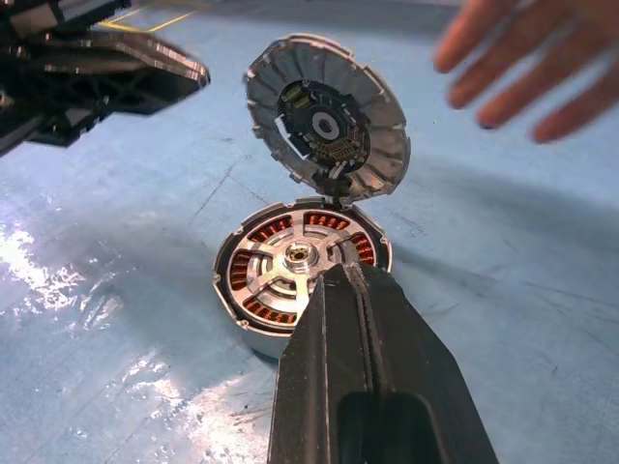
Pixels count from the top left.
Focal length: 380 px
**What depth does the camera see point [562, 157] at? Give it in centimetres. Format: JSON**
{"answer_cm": 28.6}

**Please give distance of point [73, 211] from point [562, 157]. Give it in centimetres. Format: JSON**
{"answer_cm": 39.7}

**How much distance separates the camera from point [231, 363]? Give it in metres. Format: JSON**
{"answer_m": 0.203}

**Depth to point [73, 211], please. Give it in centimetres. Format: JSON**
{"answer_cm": 32.4}

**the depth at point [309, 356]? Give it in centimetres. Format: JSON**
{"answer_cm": 6.7}

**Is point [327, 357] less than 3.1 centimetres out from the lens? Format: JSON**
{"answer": false}

